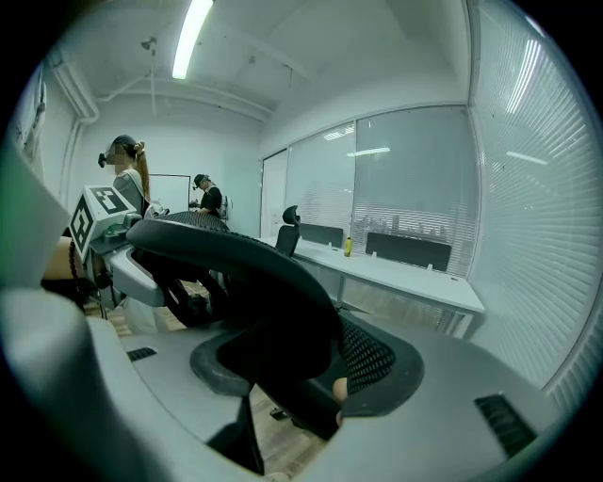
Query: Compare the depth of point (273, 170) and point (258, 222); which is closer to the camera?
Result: Point (273, 170)
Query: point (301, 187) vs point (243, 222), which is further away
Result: Point (243, 222)
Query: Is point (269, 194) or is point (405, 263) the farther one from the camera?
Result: Point (269, 194)
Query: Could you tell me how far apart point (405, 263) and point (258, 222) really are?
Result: 2.94 metres
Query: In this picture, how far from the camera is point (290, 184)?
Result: 2.30 metres
